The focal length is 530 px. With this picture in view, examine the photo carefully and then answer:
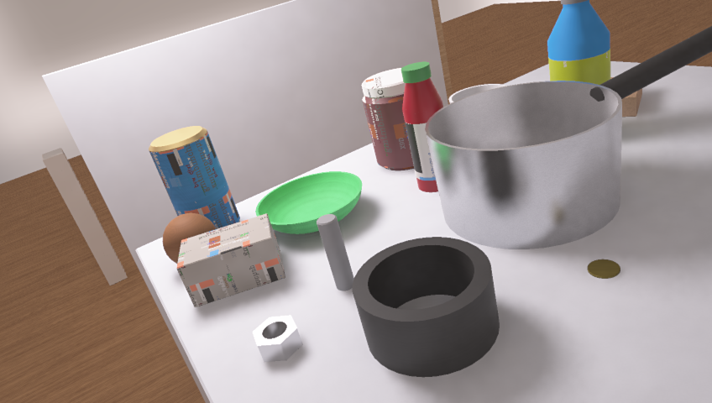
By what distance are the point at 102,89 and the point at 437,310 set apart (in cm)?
77.4

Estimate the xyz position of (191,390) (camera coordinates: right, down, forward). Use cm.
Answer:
(-48.9, 56.2, 156.5)

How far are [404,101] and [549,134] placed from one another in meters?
0.158

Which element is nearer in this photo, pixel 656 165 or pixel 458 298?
pixel 458 298

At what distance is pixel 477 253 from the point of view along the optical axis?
0.379 m

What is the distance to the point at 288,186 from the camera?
632 millimetres

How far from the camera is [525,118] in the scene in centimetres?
56.2

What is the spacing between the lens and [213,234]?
51.6cm

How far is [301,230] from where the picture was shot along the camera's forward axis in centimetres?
54.1

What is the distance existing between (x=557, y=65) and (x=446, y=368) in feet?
1.249

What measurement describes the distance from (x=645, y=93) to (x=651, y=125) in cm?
11.2

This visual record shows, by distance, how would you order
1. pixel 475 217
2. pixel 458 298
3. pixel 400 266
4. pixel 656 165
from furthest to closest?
pixel 656 165 > pixel 475 217 > pixel 400 266 > pixel 458 298

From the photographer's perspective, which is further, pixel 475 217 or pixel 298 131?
pixel 298 131

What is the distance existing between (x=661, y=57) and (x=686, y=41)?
0.098 feet

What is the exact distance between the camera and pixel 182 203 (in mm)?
586

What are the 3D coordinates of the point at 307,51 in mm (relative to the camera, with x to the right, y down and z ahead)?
(-97, -300, 1057)

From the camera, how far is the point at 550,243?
446 mm

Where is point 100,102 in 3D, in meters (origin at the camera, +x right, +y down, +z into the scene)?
(-0.432, -0.168, 0.891)

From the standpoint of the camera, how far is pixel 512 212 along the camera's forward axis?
1.440ft

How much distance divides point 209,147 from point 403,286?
28.8cm

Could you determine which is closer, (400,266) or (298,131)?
(400,266)

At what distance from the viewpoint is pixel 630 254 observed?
16.29 inches

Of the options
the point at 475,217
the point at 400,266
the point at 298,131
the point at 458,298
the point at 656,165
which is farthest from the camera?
the point at 298,131
